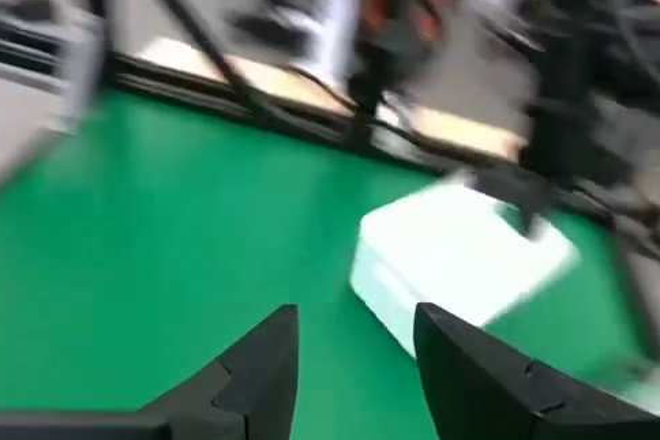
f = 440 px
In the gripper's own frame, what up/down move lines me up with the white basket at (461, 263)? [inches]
down 3.9 in
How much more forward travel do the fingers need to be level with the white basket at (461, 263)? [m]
0.265 m
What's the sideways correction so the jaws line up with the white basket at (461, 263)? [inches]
right 4.7 in
